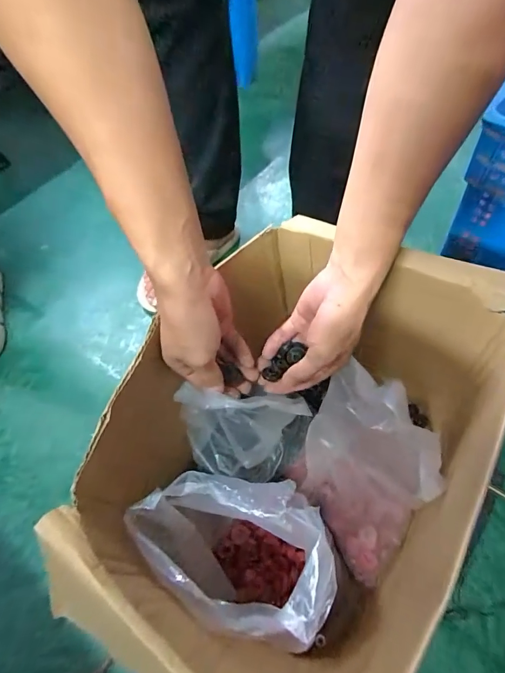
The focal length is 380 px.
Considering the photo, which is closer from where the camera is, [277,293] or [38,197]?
[277,293]

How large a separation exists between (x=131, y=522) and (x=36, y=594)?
29.9 centimetres

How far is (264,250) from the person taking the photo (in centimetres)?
42.1

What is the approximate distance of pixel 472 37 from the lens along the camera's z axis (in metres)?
0.22

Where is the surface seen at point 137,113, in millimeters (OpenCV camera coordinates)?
(-74, -146, 258)

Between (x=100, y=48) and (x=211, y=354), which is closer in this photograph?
(x=100, y=48)

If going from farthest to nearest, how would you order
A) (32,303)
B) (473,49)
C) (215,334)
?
(32,303), (215,334), (473,49)

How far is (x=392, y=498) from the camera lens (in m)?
0.40

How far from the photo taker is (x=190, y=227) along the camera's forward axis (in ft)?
0.99

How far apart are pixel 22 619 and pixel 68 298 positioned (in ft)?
1.62

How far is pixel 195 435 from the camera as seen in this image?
1.525 feet

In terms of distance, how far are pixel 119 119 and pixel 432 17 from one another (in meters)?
0.21

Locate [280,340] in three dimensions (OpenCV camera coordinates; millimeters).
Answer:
(31, 4, 408)

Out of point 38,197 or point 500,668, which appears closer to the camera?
point 500,668

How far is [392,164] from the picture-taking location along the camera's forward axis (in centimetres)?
28.4

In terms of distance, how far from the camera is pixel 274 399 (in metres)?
0.39

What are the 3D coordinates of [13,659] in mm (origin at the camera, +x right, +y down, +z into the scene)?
(-268, 366, 458)

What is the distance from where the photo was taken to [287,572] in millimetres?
401

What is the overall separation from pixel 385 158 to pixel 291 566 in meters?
0.40

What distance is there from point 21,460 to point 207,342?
0.44 metres

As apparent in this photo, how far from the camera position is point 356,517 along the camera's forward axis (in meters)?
0.42

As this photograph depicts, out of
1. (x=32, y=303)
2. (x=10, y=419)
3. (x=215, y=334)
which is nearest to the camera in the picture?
(x=215, y=334)

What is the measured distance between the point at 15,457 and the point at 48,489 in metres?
0.07
